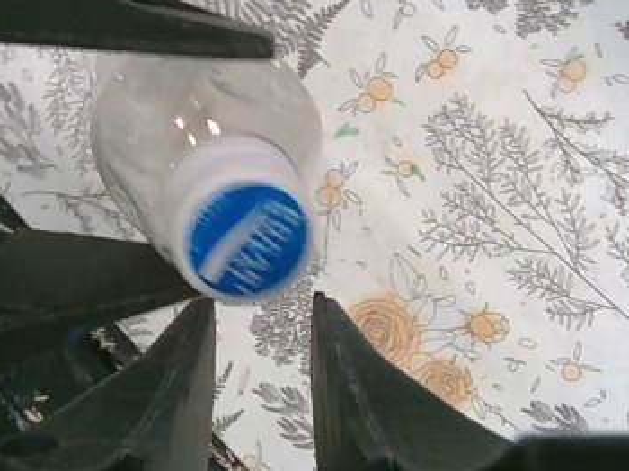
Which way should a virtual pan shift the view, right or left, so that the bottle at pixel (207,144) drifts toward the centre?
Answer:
left
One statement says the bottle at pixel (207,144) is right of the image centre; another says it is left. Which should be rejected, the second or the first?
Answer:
the first
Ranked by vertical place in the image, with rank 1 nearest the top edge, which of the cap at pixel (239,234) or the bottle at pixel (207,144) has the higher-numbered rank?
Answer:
the cap
